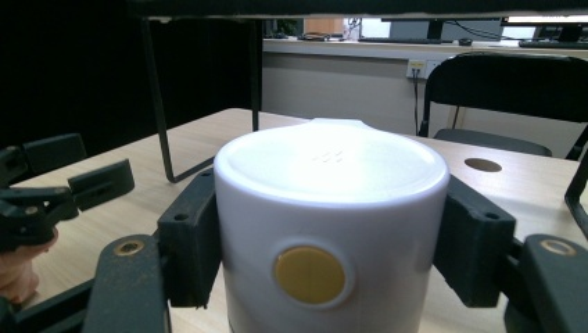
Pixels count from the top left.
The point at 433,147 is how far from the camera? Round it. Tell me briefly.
Looks like 22 inches.

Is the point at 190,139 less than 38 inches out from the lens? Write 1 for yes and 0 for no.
1

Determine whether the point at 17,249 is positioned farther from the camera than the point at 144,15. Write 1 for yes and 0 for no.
0

